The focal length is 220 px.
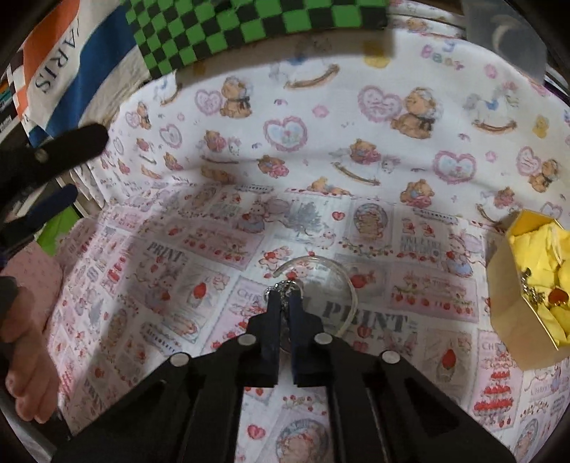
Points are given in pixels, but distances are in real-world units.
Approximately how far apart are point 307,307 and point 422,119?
14.3 cm

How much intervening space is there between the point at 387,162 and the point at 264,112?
99mm

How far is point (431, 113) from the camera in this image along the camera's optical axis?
0.314 feet

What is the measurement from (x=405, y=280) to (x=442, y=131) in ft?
0.342

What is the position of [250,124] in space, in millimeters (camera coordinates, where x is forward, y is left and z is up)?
(157, 27, 93)

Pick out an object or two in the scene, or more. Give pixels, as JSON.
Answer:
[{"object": "glass dish", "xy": [344, 281]}, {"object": "silver chain", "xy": [285, 287]}]

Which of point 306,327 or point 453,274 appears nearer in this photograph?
point 306,327

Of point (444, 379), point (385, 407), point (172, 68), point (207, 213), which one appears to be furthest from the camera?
point (207, 213)

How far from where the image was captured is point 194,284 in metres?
0.154

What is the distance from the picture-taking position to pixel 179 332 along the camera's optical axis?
132mm

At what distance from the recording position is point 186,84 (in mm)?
137

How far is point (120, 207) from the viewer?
10.89 inches

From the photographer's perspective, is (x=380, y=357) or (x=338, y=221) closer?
(x=380, y=357)

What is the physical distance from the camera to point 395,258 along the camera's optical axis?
138mm

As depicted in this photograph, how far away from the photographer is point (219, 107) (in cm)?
15.0

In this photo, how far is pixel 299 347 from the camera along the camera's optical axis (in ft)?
0.256

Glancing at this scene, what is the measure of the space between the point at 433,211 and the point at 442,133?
0.073m

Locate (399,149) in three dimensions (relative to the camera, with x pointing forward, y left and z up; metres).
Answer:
(0.128, -0.082, 0.064)
